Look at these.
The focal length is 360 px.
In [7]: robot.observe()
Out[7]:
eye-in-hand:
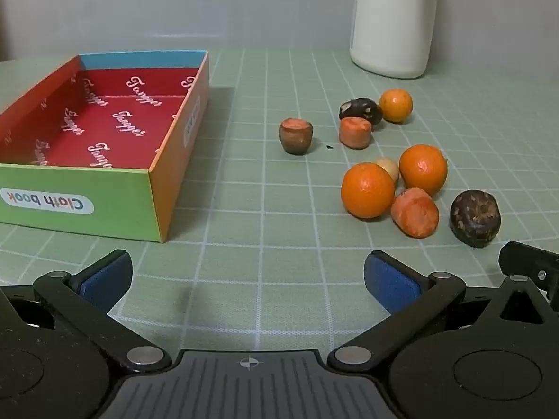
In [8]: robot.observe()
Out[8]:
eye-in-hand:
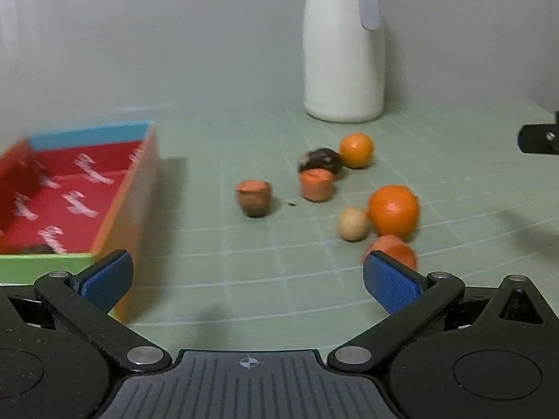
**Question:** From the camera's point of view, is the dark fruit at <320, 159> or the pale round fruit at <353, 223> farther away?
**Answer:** the dark fruit

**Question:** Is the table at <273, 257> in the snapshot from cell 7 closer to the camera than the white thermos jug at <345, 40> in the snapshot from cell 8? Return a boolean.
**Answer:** true

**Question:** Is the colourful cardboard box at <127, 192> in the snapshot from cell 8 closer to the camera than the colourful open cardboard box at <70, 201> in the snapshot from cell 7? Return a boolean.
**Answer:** false

